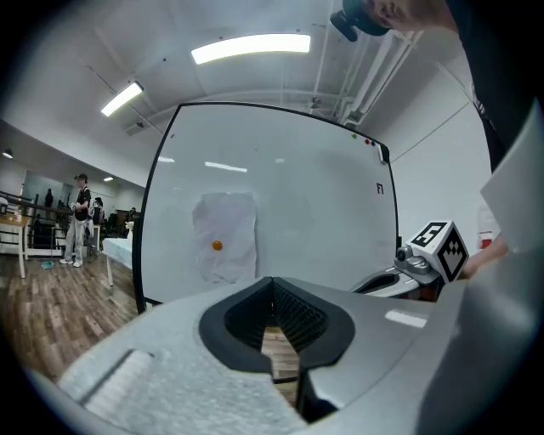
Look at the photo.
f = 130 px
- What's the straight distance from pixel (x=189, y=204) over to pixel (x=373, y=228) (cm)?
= 80.2
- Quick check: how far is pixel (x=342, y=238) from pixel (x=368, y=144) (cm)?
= 60.8
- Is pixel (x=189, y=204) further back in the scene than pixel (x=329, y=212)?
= no
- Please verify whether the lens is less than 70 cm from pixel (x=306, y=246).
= yes
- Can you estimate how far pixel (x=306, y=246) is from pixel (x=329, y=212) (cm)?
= 16.9
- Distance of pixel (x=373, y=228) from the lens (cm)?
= 52.3
